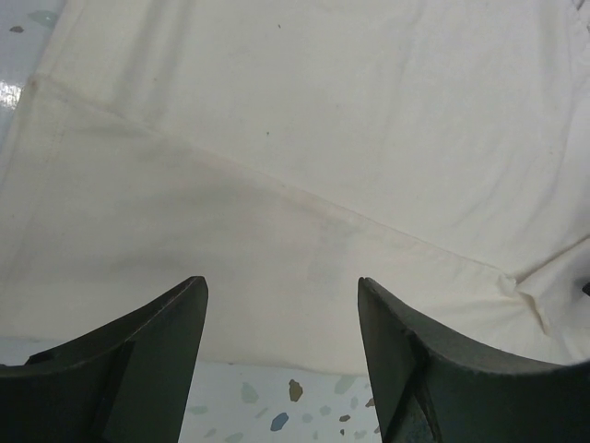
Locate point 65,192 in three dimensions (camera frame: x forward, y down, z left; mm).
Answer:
(189, -17, 125)

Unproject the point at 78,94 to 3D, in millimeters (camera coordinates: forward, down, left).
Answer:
(185, -68, 116)

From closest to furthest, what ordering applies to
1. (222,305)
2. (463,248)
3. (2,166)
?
(2,166) → (222,305) → (463,248)

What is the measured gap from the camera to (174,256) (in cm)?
21.8

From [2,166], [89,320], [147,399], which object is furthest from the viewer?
[89,320]

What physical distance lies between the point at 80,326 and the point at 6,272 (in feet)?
0.151

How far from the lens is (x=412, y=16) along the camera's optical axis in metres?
0.264

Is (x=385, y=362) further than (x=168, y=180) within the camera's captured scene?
No

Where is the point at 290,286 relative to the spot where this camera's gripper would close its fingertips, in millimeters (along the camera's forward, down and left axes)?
(107, 19, -1)

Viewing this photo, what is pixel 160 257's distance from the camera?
0.704 ft

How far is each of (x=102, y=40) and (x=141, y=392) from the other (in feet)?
0.596

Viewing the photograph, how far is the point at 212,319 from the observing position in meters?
0.234

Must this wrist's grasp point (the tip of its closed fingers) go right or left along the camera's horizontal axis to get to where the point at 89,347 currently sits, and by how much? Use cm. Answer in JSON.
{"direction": "left", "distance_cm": 3.7}

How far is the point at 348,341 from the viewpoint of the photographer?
28.4cm

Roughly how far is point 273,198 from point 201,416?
0.509 feet

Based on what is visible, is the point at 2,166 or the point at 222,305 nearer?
the point at 2,166

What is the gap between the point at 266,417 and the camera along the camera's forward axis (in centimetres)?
26.4

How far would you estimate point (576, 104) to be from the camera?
364 mm

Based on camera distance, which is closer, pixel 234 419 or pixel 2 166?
pixel 2 166

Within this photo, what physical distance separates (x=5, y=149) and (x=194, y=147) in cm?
9.2

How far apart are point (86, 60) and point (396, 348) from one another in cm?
20.1

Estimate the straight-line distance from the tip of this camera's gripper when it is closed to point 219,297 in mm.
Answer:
99

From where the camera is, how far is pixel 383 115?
0.874 feet

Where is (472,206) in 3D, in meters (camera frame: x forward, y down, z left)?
(0.321, -0.016, -0.154)

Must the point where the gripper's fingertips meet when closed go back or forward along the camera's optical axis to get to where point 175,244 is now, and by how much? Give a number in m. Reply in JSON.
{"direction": "forward", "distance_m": 0.069}

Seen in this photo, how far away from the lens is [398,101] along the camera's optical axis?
0.271m

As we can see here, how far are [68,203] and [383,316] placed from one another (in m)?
0.176
